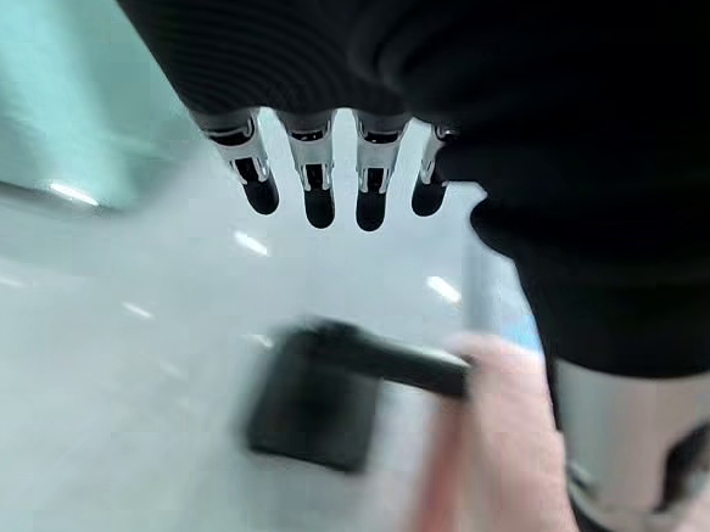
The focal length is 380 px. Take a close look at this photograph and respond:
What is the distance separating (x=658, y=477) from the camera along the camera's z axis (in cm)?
8.4

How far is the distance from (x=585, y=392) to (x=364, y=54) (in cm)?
7.8

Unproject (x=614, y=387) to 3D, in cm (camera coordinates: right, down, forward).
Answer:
(5.1, 2.4, 7.3)

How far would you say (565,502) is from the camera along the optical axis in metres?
0.19

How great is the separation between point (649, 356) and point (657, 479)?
0.138 feet

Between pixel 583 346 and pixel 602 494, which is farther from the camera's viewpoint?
pixel 602 494

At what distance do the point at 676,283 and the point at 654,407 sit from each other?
0.03 metres

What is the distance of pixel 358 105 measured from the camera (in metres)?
0.09

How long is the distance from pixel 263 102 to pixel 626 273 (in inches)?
3.08

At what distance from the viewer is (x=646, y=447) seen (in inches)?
3.13

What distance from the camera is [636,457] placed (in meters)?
0.08

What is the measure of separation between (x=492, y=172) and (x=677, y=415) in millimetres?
62

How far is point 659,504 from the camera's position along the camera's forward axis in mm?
88

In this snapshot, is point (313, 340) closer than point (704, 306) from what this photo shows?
No

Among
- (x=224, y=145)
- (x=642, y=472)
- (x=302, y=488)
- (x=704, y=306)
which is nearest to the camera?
(x=704, y=306)

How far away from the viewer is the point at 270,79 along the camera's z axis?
0.08 metres

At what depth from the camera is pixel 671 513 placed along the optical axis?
8.9 centimetres

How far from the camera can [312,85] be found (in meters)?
0.08

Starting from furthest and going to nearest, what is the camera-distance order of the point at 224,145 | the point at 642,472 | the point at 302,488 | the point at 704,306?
the point at 302,488 → the point at 224,145 → the point at 642,472 → the point at 704,306

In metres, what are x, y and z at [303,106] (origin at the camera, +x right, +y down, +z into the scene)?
(-0.011, -0.036, 0.085)

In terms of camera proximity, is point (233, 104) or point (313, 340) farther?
point (313, 340)

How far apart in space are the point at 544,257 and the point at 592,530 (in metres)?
0.09

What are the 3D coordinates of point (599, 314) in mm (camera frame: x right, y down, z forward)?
(42, 9, 65)
